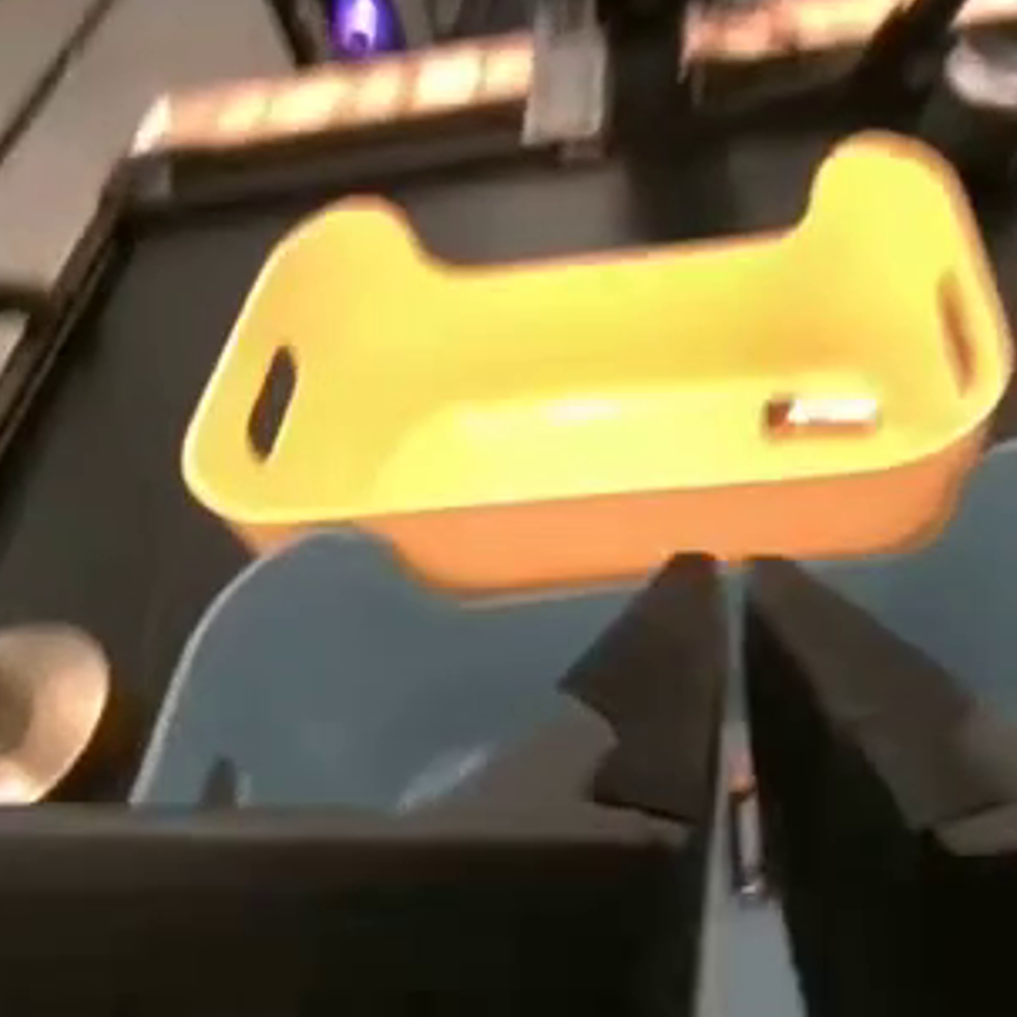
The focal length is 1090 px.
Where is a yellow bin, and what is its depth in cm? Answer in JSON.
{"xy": [521, 407], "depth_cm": 51.6}
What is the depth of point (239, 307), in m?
0.663
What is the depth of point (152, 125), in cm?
87.8
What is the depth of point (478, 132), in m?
0.774
